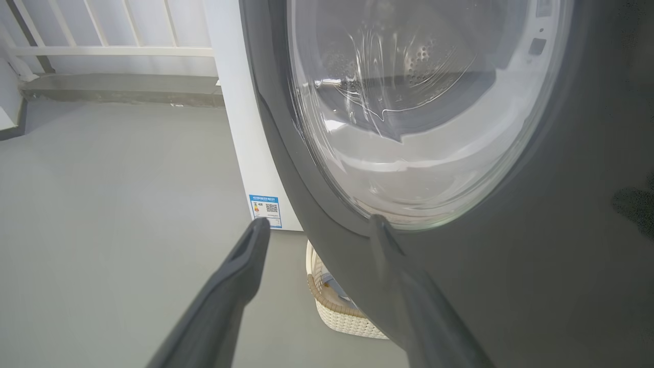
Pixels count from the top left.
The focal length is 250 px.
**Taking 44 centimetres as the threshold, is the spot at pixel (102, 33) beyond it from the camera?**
Yes.

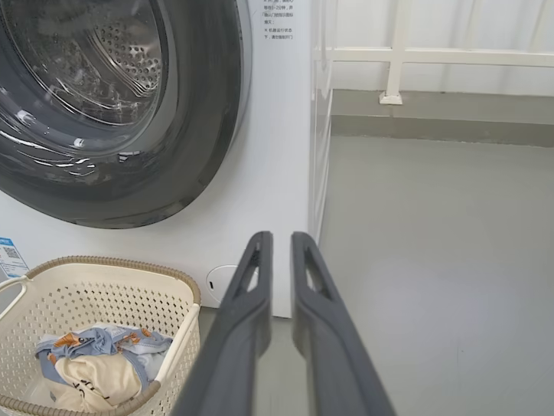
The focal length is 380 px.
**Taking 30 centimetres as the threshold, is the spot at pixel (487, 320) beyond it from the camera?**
Yes.

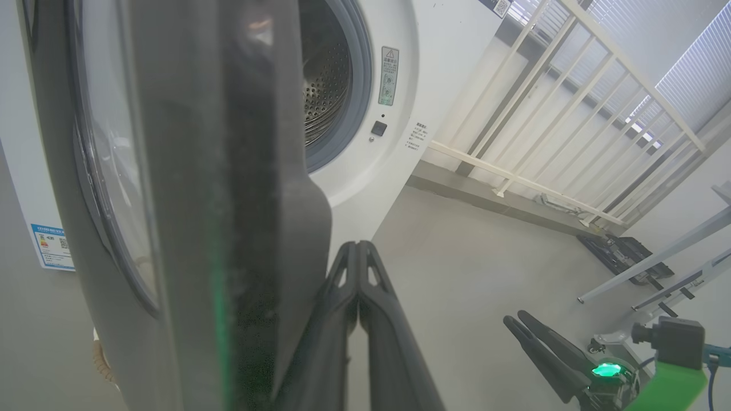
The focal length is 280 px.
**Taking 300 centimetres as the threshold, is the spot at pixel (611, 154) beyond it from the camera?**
No.

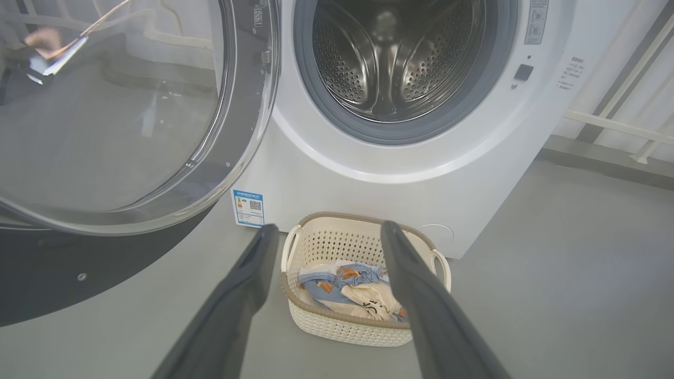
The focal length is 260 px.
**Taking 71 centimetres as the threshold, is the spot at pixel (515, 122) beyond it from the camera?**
No.

